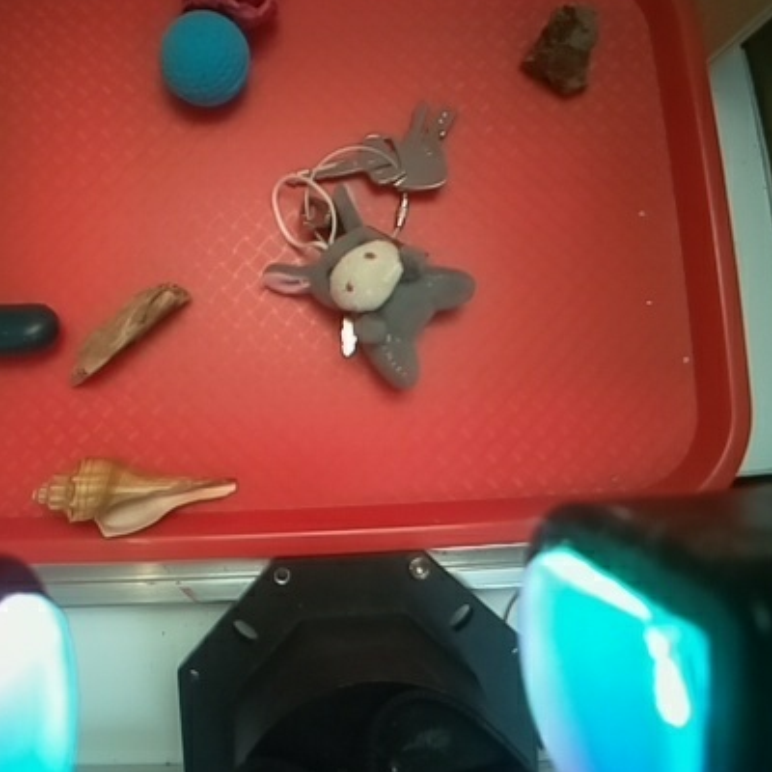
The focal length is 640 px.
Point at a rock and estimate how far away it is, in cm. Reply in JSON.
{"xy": [562, 49], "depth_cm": 29.0}
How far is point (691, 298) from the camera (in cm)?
30.3
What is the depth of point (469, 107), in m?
0.31
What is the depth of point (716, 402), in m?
0.29
